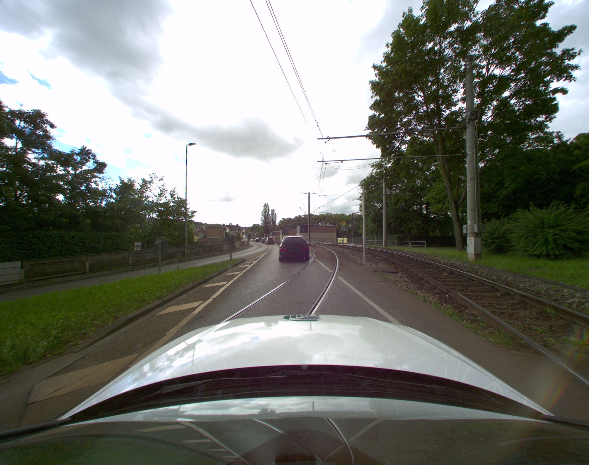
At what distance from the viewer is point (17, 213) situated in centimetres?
999

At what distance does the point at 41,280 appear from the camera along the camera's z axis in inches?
367

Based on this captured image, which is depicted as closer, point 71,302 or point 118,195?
point 71,302

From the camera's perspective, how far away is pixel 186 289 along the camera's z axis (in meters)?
6.27

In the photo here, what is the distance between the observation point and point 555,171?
50.5 ft

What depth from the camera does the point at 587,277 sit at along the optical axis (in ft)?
19.8

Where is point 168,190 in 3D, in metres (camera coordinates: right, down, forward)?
(-12.02, -3.68, 20.39)

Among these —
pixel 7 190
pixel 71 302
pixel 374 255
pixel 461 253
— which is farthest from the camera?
pixel 374 255

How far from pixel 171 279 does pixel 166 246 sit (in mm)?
11873

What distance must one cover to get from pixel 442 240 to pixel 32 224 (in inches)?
1496

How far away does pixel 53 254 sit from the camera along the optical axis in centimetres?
1091

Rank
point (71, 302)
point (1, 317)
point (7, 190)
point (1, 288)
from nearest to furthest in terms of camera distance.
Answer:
point (1, 317)
point (71, 302)
point (1, 288)
point (7, 190)

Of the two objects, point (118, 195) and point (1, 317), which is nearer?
point (1, 317)

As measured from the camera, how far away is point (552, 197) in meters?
15.7

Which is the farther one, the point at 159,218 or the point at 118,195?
the point at 159,218

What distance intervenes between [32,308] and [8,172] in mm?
9987

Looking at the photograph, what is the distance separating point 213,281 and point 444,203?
22.0 m

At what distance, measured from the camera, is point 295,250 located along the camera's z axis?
1131 cm

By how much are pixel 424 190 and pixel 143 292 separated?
3299 cm

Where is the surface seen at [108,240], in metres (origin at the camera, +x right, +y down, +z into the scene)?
(-11.38, 0.56, 13.19)

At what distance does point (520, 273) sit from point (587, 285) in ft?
6.81

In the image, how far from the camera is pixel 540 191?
15682mm

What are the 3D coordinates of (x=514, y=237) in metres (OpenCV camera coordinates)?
(11.74, 0.35, 12.00)
